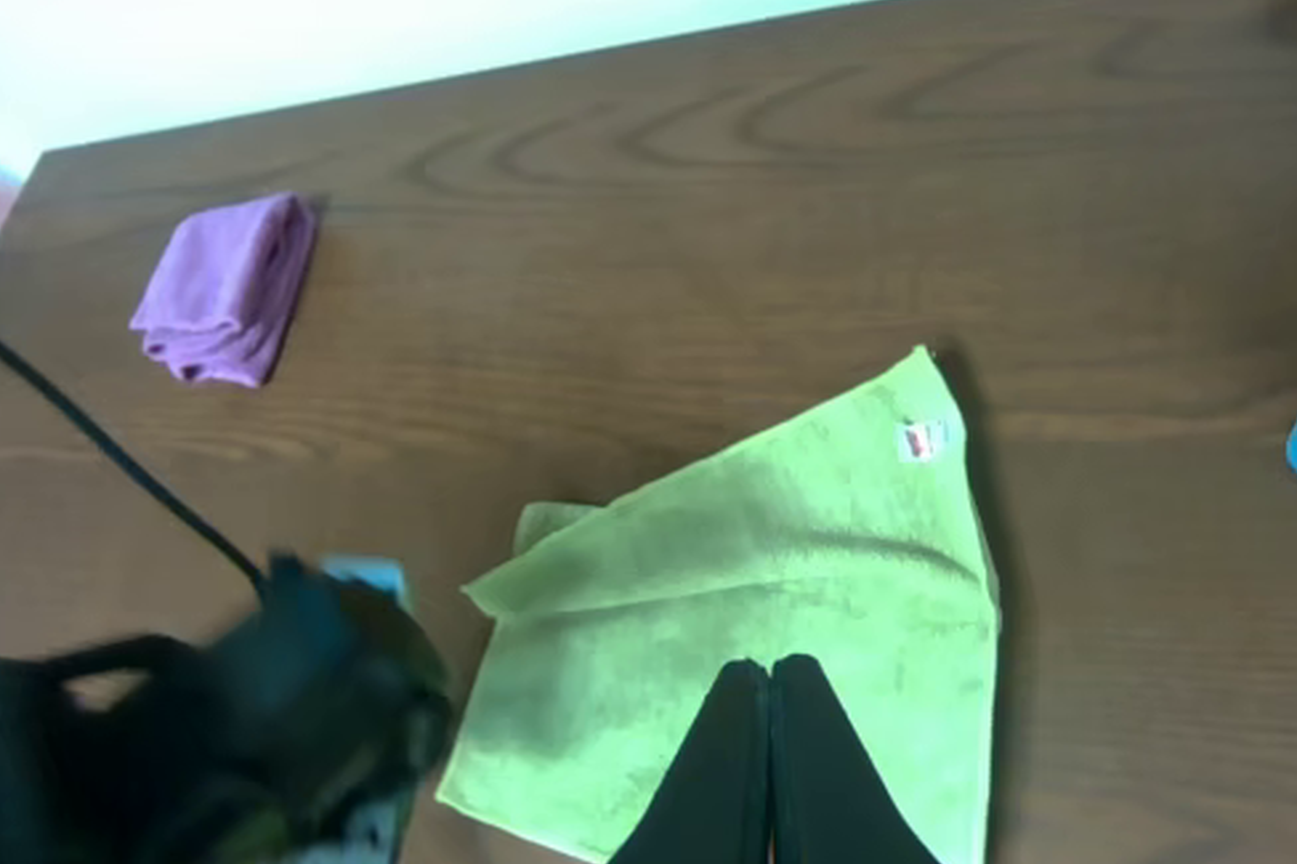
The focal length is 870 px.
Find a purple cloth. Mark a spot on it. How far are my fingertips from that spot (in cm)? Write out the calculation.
Where the fingertips would meet: pixel (755, 722), depth ≈ 9.5 cm
Purple cloth: pixel (219, 301), depth ≈ 63.5 cm
Forward = object depth - fingertip depth = 63.5 - 9.5 = 54.0 cm
Right of the fingertips ≈ -39.9 cm
Down from the fingertips ≈ -11.2 cm
Straight-line distance = sqrt(forward^2 + right^2 + down^2) = sqrt(54.0^2 + (-39.9)^2 + (-11.2)^2) = 68.1 cm
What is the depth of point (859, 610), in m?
0.447
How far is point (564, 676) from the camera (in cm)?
48.2
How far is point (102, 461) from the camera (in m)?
0.674
